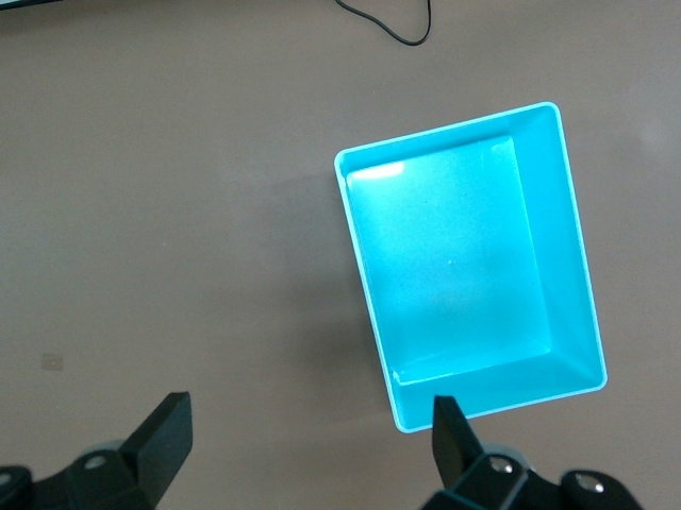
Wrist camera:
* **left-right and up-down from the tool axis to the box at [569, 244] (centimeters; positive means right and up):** (26.5, 3.9)
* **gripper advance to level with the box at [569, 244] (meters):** 0.294
